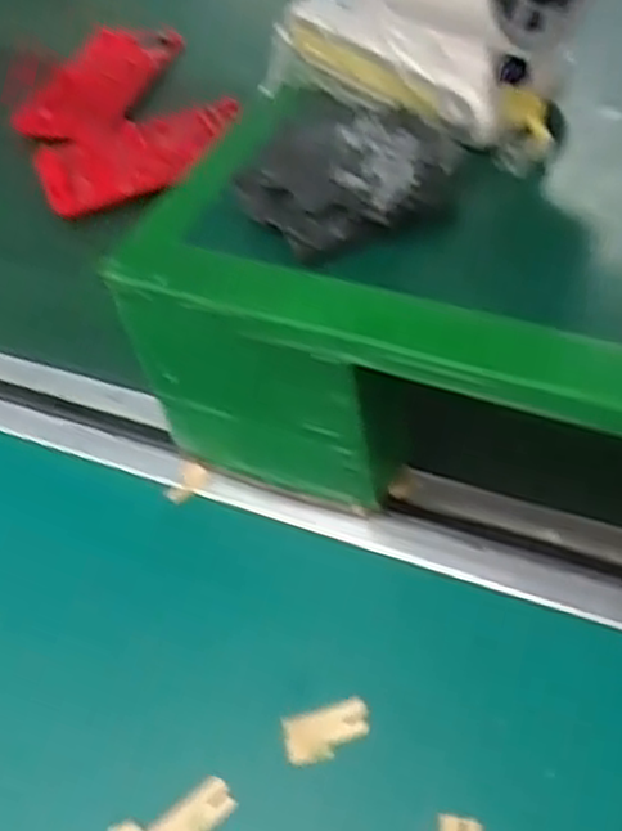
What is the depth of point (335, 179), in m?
0.322
